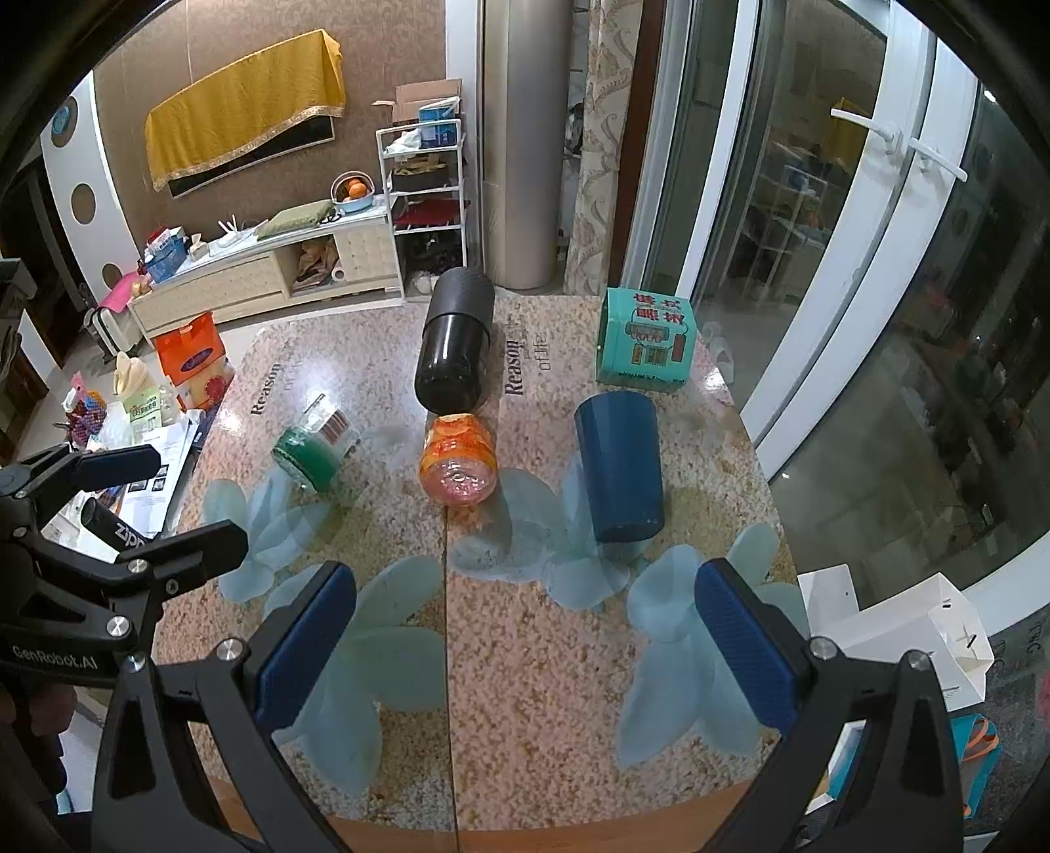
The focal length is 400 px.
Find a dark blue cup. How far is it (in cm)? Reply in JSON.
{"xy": [621, 468], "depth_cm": 31.5}
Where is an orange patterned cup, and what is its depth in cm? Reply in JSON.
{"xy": [458, 460], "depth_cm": 30.9}
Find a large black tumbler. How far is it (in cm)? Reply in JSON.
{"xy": [457, 352], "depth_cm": 37.3}
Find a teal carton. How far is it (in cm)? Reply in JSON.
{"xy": [647, 345], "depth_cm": 37.0}
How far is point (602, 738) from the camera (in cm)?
24.3
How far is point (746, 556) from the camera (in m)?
0.329
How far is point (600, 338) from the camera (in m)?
0.456
